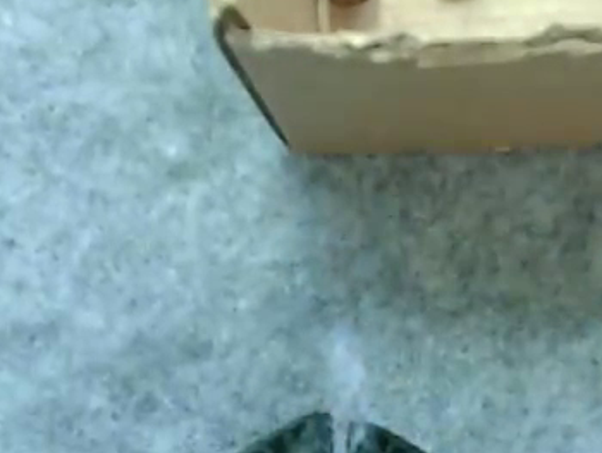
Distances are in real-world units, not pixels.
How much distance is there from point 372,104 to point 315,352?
0.048 metres

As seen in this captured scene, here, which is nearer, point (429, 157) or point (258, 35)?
point (258, 35)

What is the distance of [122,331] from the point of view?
0.147m

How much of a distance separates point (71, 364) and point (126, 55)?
6.0 centimetres

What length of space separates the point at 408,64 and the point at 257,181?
56 mm

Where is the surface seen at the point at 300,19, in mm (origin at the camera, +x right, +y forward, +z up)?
(0, 135, 34)

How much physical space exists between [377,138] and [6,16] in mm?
81

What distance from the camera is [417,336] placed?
138 mm

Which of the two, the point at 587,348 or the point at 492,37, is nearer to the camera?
the point at 492,37

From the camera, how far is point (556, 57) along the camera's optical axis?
97 mm

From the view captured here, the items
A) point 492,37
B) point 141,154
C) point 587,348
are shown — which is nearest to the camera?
point 492,37

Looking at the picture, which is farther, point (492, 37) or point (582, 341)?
point (582, 341)

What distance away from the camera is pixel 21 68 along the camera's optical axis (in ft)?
0.532

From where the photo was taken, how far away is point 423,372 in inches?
5.36

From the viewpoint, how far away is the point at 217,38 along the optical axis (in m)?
0.102

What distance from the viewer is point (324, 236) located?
14.5cm

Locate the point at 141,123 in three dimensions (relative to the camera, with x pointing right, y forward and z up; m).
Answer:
(-0.030, 0.156, 0.019)

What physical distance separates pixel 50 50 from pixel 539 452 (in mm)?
120

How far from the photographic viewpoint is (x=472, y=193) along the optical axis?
14.2cm

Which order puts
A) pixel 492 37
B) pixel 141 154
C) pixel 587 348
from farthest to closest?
pixel 141 154 → pixel 587 348 → pixel 492 37

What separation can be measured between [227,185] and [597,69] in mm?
73

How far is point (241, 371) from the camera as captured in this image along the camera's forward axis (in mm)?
142

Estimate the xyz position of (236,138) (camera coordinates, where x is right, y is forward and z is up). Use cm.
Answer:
(-1.2, 15.2, 1.7)
